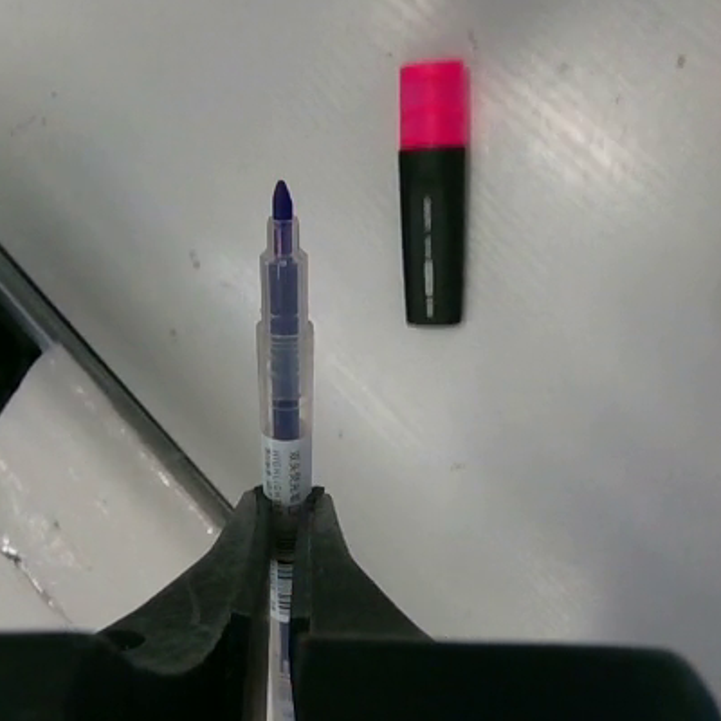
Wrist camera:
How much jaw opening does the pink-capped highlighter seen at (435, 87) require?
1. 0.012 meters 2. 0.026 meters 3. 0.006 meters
2. 0.026 meters
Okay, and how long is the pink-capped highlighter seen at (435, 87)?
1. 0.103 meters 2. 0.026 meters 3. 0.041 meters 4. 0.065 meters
1. 0.103 meters
